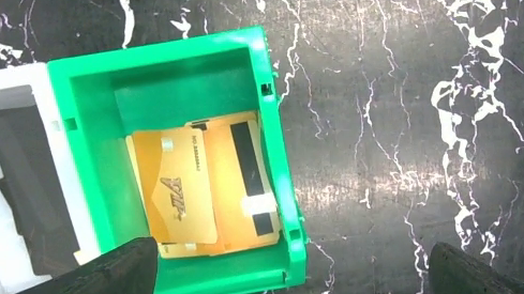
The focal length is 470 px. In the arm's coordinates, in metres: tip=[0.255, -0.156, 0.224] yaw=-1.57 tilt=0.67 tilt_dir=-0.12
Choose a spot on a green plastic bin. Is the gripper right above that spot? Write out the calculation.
Green plastic bin: pixel (153, 87)
Spot straight below the gripper: (272, 178)
Gap right in the image ≈ -0.080 m
Gap up in the image ≈ 0.054 m
Image right, in the arm's axes = (cos(yaw), sin(yaw)) = (cos(-1.57), sin(-1.57)) = (0.001, -1.000)
Image up, in the arm's axes = (-sin(yaw), cos(yaw)) = (1.000, 0.001)
Move = gap right · image right + gap up · image up = -0.080 · (0.001, -1.000) + 0.054 · (1.000, 0.001) = (0.054, 0.080) m
New position = tip + move = (0.255, -0.156) + (0.054, 0.080) = (0.309, -0.076) m
Length of the move = √(0.054² + 0.080²) = 0.097 m
Lined up (within 0.02 m)? 0.097 ≥ 0.02, so no
